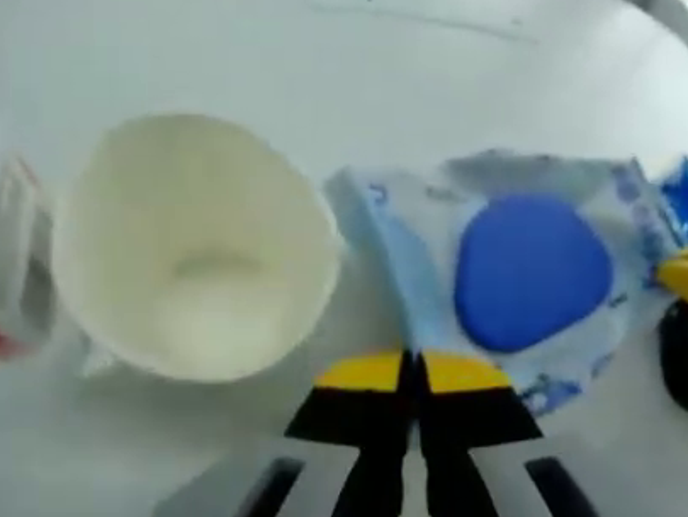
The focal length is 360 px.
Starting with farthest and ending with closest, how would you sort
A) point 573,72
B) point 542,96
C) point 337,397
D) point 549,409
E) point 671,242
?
1. point 573,72
2. point 542,96
3. point 671,242
4. point 549,409
5. point 337,397

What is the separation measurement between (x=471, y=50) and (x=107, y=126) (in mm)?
297

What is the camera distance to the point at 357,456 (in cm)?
6.8

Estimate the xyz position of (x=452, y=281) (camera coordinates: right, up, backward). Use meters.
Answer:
(0.046, -0.010, -0.150)

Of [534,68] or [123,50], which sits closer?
[123,50]

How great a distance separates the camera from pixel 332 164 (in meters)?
0.188

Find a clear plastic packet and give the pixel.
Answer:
[529, 269]

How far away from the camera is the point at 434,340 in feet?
0.425

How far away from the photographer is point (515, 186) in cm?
17.8

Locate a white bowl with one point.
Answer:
(196, 247)

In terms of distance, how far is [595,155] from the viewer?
24.9cm

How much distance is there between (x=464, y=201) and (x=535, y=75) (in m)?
0.222

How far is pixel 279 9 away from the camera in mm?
240

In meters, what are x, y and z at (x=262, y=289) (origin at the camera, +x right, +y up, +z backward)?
(-0.034, -0.013, -0.147)

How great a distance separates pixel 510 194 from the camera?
0.178 m

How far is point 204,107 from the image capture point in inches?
7.35

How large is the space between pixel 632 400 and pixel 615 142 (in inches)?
9.96

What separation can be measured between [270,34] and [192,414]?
0.795 ft

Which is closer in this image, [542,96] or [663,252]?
[663,252]

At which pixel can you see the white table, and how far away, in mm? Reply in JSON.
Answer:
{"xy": [359, 22], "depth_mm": 252}
